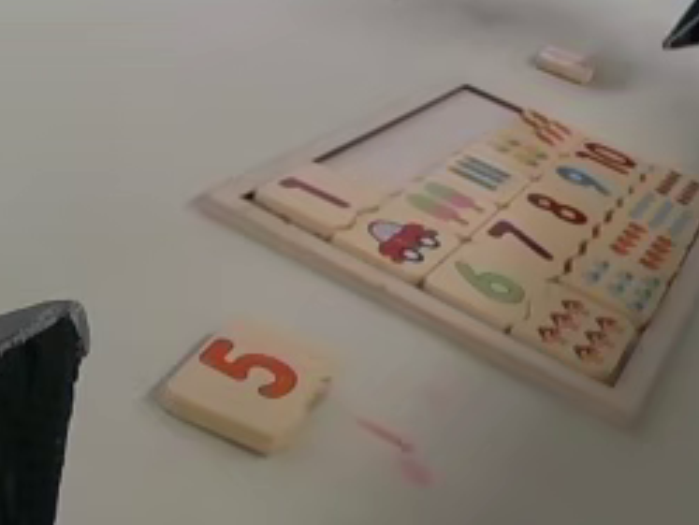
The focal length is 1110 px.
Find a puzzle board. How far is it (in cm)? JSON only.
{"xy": [529, 234], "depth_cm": 33.7}
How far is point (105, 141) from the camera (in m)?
0.317
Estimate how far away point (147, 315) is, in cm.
24.5
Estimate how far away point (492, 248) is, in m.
0.321
